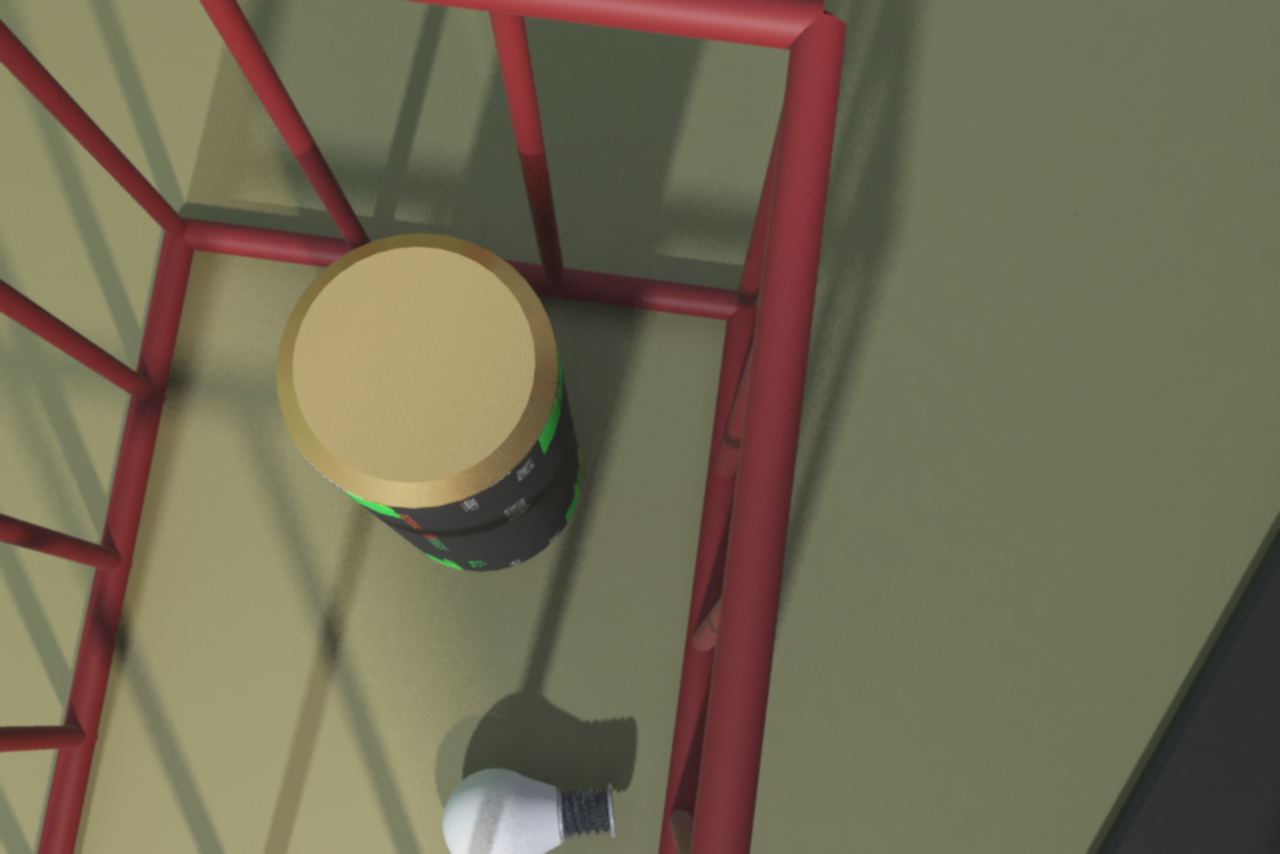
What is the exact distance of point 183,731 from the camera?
1.299 feet

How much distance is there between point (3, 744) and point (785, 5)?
23.8cm

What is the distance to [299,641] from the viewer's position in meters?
0.400

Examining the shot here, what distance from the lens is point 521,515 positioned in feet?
1.077

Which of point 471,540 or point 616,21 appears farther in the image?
point 471,540

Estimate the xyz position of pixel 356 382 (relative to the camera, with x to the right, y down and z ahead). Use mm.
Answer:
(-52, -8, 277)

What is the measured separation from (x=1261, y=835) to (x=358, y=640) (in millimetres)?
240

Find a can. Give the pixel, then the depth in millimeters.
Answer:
(434, 398), 276 millimeters

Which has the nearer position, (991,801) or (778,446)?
(778,446)

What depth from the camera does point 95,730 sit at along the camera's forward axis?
0.389 meters

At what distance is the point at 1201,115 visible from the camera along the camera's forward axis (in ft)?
1.409

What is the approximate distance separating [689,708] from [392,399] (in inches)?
5.83

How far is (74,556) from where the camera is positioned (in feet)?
1.198

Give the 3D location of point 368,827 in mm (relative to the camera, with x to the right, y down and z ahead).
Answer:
(-71, 105, 391)

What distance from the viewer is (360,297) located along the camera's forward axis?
0.280 meters

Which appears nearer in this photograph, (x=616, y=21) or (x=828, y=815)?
(x=616, y=21)

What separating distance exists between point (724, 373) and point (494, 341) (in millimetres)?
137

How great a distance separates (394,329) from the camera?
0.914 feet
